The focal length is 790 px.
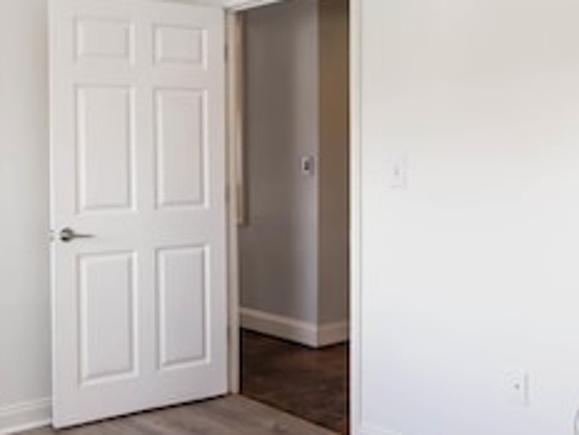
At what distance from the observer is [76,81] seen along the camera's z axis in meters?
3.50

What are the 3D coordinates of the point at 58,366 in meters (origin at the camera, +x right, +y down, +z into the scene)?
(-1.04, 0.67, 3.51)

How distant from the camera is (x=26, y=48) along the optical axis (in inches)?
138

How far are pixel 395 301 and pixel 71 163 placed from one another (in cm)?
155

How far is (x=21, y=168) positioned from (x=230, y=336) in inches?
54.8

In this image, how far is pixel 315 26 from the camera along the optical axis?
5166mm

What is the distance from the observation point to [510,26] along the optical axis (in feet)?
9.09

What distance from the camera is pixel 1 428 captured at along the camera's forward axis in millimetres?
3494

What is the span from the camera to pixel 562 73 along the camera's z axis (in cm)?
263

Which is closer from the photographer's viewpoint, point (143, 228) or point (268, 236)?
point (143, 228)

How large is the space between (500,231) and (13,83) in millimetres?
2174

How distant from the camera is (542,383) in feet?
9.03

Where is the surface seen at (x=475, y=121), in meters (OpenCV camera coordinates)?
(0.66, -0.35, 2.89)

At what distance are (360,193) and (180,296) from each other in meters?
1.13

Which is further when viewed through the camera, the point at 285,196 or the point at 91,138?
the point at 285,196

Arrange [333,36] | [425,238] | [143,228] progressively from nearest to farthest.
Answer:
[425,238]
[143,228]
[333,36]

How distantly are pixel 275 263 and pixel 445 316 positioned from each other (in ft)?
8.27

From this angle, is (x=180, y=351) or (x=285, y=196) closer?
(x=180, y=351)

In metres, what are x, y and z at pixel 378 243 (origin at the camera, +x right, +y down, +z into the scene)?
(0.36, 0.11, 3.28)

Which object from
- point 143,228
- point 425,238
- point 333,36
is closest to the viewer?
point 425,238

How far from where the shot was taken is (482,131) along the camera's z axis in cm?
287

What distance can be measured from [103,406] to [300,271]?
1968mm

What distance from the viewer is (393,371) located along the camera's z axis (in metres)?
3.26
